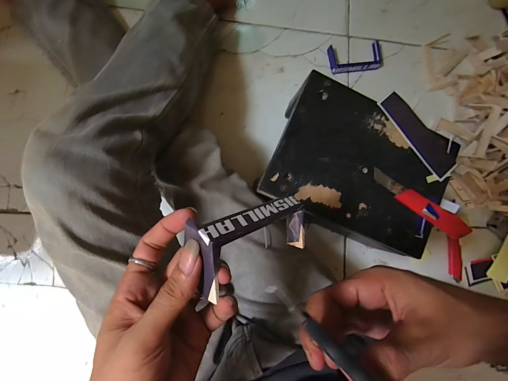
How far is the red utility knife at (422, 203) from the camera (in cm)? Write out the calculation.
Opposite edges: (373, 170), (466, 235)
Real size across the view ≈ 17.7 cm
Size in pixels = √((466 − 373)² + (235 − 170)²) = 113 px
Focal length ≈ 260 px
Depth = focal length × real size / size in pixels = 260 × 17.7 / 113 = 40.7 cm
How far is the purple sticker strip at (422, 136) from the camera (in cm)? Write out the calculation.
Opposite edges: (390, 94), (453, 168)
Real size across the view ≈ 16.4 cm
Size in pixels = √((453 − 390)² + (168 − 94)²) = 97 px
Depth = focal length × real size / size in pixels = 260 × 16.4 / 97 = 44.0 cm
